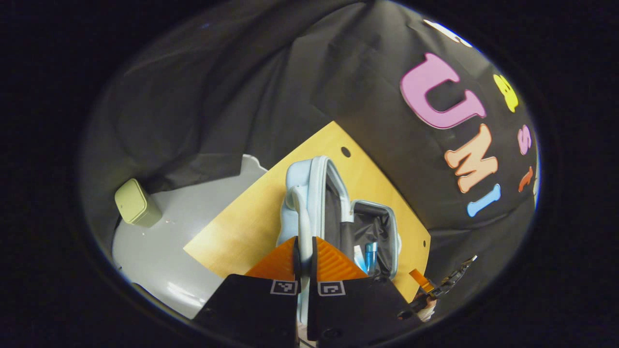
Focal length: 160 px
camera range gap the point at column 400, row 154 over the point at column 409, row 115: 13.9 centimeters
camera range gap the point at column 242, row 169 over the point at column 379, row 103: 60.3 centimeters
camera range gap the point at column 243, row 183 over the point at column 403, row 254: 45.3 centimeters
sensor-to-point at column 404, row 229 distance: 65.8 centimeters
